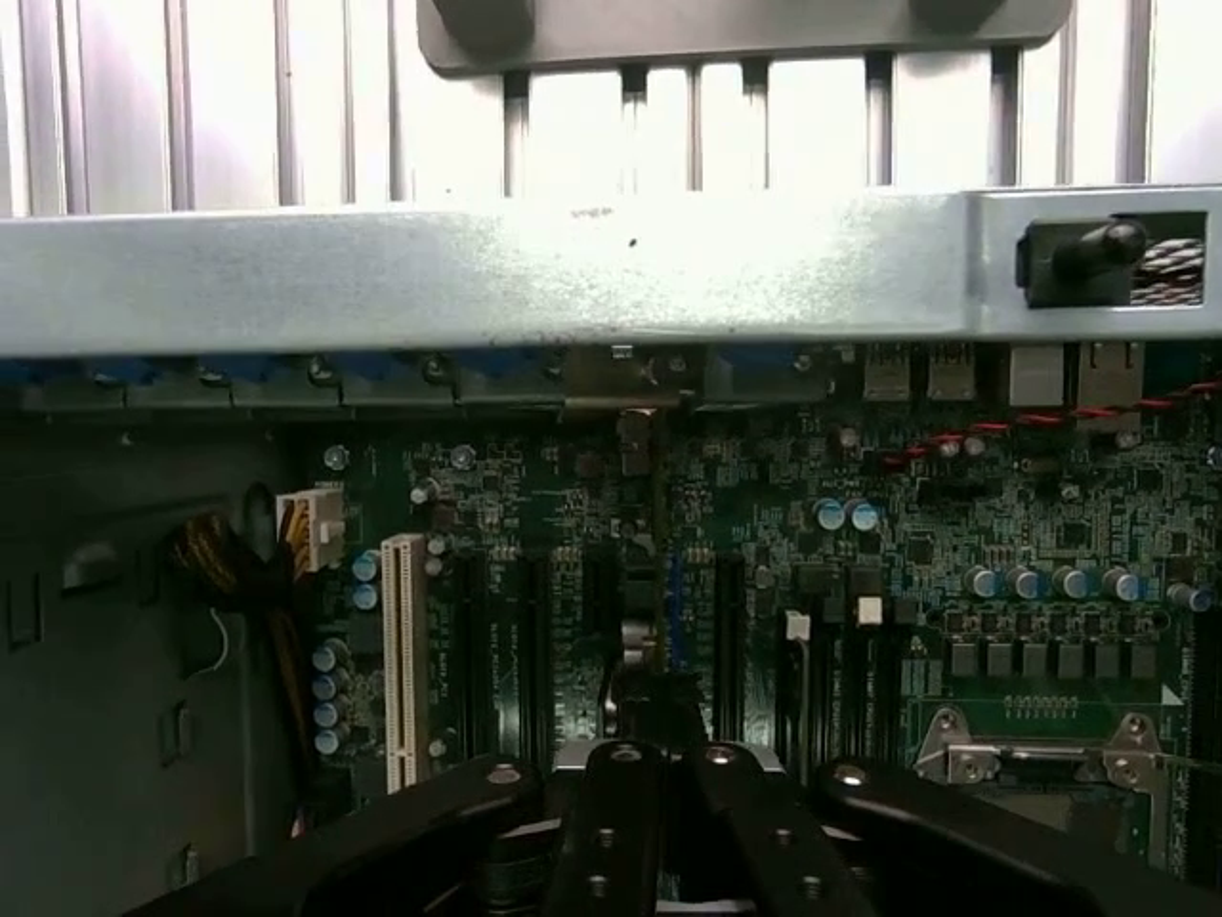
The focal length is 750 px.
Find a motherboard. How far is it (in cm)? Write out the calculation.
Pixel: (884, 572)
Endpoints: (345, 552), (1200, 623)
Span in the image = sqrt((1200 - 345)**2 + (623 - 552)**2) = 858 px
Actual span ~ 26.5 cm
Distance from the camera = focal length * actual span / span in the image = 750 * 26.5 / 858 = 23.2 cm
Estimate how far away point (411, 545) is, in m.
0.229
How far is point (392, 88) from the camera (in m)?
0.256
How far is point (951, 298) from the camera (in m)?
0.081
